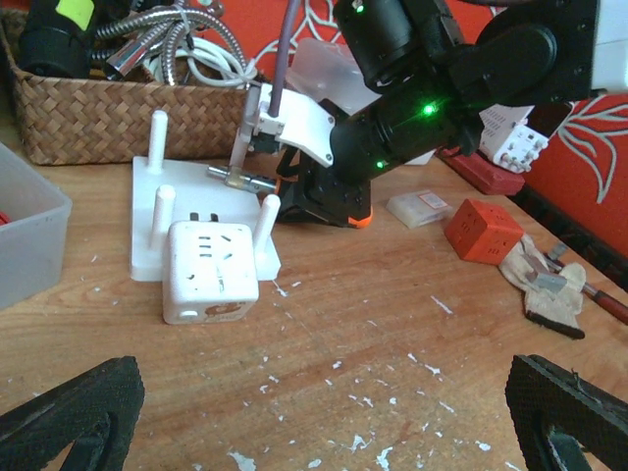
the orange cube width across (centimeters) = 8.3
the orange cube depth (from camera) (centimeters) = 45.8
distance camera to the glove (centimeters) = 47.2
